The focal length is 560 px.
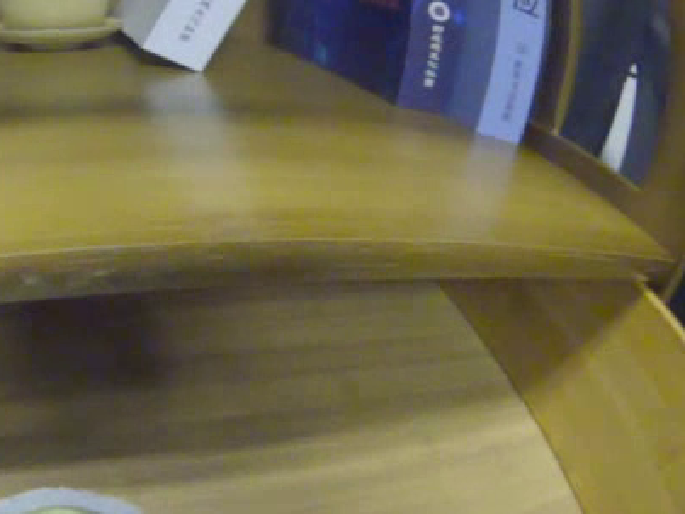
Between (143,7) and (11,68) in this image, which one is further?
(143,7)

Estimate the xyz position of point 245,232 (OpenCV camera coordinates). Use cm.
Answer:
(-2.3, -0.7, 13.3)

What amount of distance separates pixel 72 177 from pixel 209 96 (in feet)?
0.378

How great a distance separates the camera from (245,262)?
130mm

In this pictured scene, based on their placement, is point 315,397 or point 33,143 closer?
point 33,143

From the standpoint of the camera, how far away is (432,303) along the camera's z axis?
332mm

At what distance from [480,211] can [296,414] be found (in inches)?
4.73

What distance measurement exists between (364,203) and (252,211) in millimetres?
39

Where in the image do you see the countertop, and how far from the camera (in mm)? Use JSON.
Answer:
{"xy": [77, 215], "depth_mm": 121}

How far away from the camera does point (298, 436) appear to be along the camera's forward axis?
21.6 centimetres

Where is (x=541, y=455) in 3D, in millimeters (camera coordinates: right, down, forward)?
(110, 99, 257)

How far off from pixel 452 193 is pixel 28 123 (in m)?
0.151

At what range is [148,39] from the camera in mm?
252

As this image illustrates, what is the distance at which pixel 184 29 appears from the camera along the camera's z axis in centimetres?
25.4

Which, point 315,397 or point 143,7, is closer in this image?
point 315,397

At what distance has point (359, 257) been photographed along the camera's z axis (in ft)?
0.481

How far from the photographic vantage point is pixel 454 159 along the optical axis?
0.239 metres

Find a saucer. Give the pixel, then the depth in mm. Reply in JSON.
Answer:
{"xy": [56, 39], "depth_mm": 277}

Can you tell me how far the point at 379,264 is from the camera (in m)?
0.151
